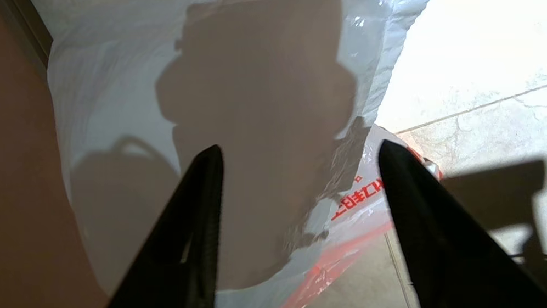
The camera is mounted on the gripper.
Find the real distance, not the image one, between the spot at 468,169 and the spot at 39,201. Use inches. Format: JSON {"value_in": 19.4}
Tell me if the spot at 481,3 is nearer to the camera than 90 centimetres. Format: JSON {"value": true}
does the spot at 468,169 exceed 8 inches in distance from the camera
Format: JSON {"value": true}
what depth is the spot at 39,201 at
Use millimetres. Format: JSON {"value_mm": 347}
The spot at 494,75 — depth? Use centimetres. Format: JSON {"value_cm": 41.9}
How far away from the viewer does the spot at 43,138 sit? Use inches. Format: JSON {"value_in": 15.1}
